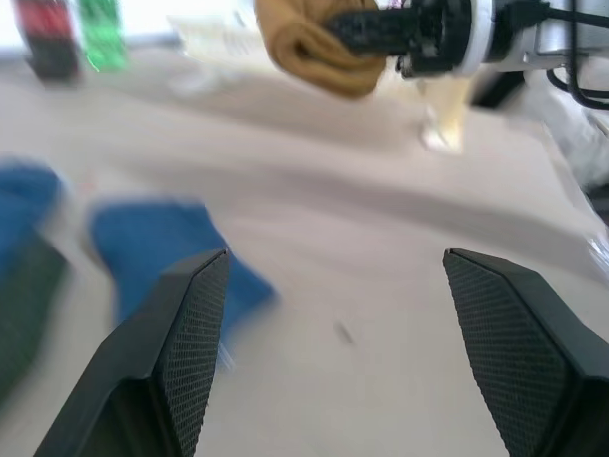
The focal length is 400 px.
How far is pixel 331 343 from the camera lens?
0.20m

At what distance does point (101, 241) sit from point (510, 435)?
0.752 feet

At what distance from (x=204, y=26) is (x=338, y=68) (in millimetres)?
282

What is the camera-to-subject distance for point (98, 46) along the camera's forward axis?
587mm

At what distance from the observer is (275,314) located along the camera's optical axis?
0.681 feet

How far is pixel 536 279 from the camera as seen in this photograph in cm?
7.5

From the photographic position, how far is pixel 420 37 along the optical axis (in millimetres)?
268

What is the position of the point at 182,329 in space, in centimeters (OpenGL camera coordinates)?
(-2.1, -1.8, -6.9)

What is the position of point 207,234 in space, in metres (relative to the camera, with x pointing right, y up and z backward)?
(-0.061, -0.004, -0.250)

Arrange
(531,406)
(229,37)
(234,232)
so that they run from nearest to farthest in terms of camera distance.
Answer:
(531,406)
(234,232)
(229,37)

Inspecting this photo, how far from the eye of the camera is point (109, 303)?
0.20 metres

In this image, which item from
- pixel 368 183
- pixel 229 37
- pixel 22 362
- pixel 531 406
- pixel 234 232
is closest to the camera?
pixel 531 406

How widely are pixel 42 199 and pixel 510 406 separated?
0.28 m

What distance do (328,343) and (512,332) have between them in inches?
5.19

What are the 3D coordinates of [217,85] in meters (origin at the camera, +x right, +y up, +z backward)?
(-0.120, 0.197, -0.545)

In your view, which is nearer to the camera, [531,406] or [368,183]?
[531,406]

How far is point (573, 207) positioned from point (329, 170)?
9.12 inches

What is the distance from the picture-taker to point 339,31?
0.890 feet

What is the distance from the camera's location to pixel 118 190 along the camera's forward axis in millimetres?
295

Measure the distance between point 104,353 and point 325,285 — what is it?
0.574 feet

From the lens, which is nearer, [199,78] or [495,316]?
[495,316]

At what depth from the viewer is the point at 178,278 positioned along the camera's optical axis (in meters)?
0.08

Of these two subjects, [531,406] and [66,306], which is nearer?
[531,406]
